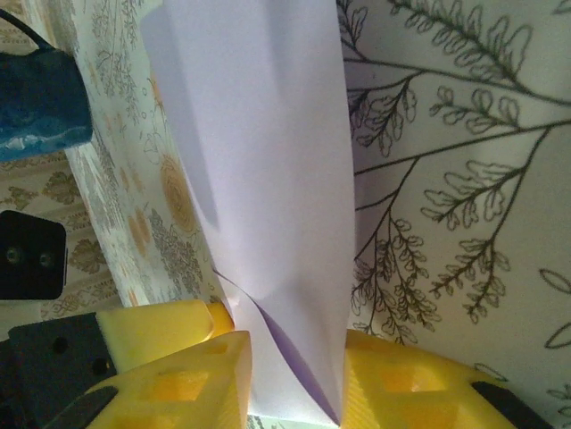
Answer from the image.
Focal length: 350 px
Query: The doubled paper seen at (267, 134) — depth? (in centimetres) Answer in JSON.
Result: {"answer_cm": 8.9}
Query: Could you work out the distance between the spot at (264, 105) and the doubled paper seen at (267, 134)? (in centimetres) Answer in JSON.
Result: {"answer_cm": 0.7}
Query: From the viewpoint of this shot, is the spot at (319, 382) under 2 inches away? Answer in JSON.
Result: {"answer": false}
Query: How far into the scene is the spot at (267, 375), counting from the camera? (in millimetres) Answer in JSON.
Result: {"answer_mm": 142}
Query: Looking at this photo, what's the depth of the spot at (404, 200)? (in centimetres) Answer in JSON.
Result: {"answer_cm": 6.8}
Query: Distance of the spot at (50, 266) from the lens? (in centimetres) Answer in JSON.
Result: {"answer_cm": 18.0}
